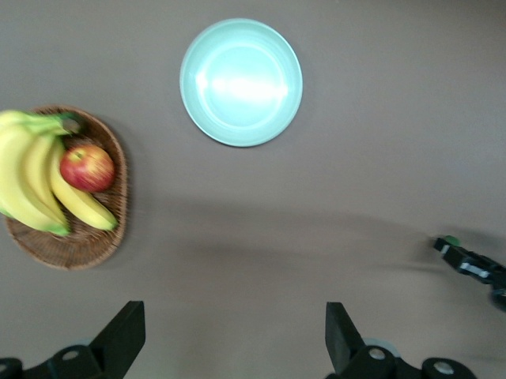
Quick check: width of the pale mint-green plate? Approx. 19.9 cm
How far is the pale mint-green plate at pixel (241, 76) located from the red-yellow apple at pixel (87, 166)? Approx. 28.4 cm
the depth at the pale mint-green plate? Approx. 51.3 cm
